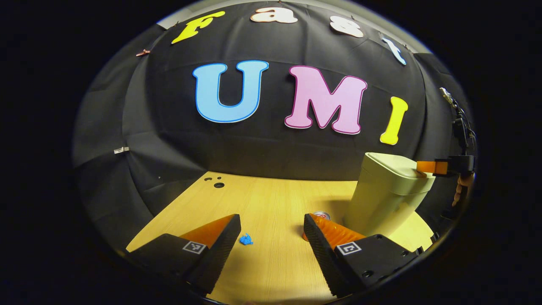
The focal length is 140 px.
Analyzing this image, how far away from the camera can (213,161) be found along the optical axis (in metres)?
0.649

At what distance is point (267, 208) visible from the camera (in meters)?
0.485

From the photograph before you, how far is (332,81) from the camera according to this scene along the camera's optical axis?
0.448 metres

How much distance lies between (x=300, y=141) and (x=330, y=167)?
220 mm

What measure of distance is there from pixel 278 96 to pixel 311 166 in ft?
1.299

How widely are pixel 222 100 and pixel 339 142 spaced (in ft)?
1.819

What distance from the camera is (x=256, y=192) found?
0.585m

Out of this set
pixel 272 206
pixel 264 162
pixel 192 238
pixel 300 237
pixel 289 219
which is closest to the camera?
pixel 192 238

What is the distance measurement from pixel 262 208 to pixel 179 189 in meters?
0.542

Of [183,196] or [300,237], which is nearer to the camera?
[300,237]

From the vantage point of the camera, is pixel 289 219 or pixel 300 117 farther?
pixel 300 117

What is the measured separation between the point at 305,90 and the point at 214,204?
2.093ft

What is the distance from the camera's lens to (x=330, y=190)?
0.615 meters

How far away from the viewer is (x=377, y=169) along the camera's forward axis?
0.849 feet

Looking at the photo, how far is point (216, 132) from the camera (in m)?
0.576

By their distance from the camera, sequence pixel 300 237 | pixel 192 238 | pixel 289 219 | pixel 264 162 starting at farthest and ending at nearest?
pixel 264 162, pixel 289 219, pixel 300 237, pixel 192 238

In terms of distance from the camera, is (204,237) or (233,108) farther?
(233,108)

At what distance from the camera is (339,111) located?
498 millimetres

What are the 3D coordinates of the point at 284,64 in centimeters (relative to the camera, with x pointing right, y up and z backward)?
(5.5, 43.0, -43.7)

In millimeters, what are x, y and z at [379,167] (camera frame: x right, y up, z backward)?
(262, -31, -251)

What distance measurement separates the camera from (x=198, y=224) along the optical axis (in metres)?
0.356

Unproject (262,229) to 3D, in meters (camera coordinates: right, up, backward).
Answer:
(-0.030, -0.269, -0.382)

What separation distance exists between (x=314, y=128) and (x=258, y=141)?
0.822 feet
